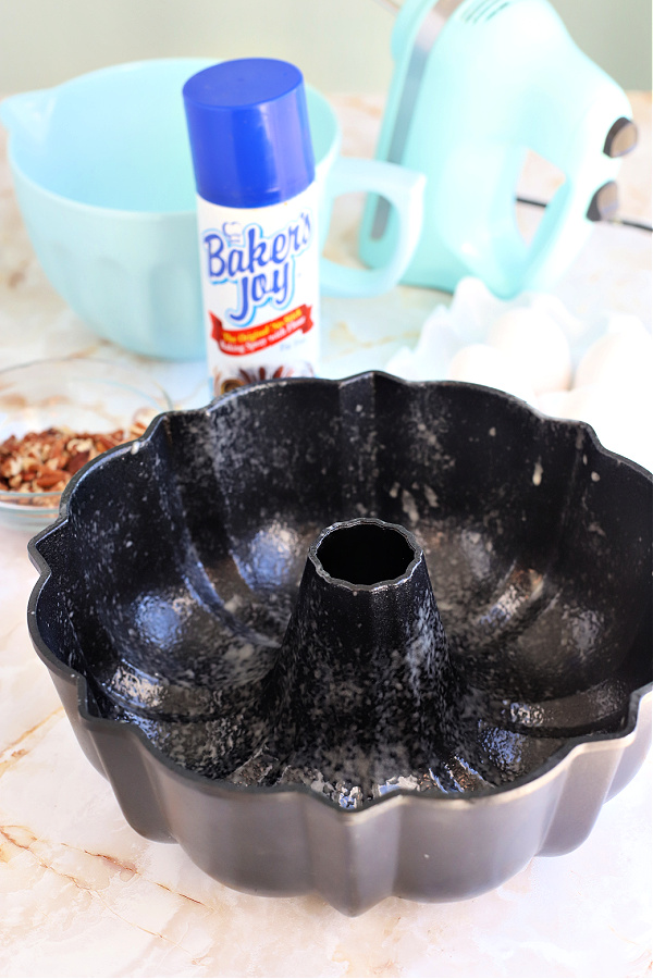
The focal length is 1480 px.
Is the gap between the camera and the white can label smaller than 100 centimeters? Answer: Yes.
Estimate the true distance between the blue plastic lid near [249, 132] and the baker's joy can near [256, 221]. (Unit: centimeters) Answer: 4.3
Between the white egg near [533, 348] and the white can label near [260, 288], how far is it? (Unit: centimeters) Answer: 14.5
